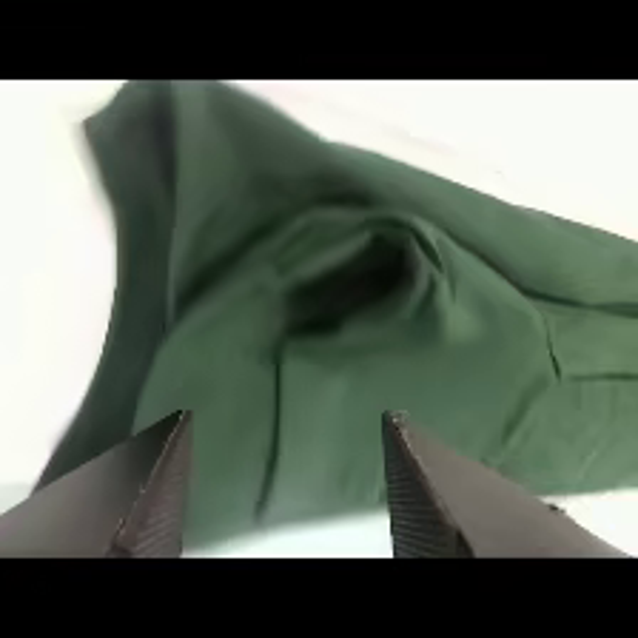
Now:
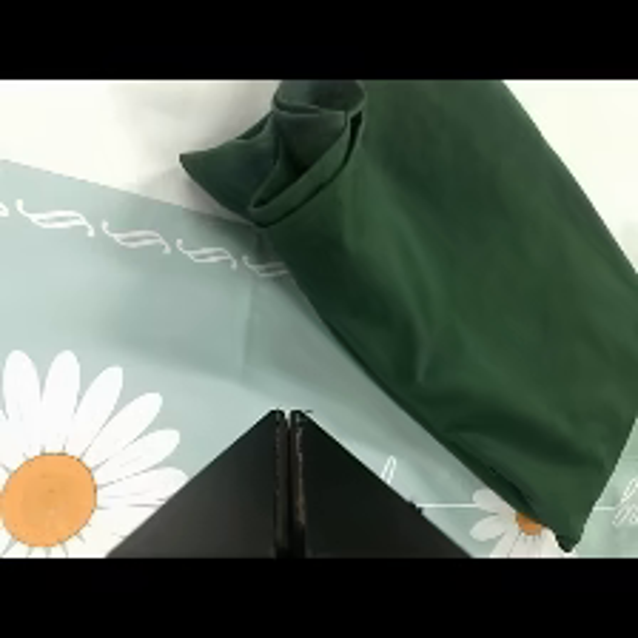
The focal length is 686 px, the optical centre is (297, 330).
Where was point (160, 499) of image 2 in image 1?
out of view
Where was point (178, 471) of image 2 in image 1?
out of view
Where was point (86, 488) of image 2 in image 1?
out of view
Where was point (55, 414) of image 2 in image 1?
out of view
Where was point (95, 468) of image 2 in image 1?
out of view
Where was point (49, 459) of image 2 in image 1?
out of view
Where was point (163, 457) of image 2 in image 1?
out of view
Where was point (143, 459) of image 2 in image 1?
out of view
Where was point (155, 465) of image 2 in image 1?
out of view
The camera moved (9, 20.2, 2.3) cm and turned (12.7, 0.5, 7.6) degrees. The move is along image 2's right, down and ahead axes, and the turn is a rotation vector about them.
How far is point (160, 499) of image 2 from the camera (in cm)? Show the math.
Match in image 1: out of view, so can't triangulate
Depth ≈ 29.9 cm
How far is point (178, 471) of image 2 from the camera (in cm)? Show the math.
Match in image 1: out of view, so can't triangulate
Depth ≈ 30.4 cm
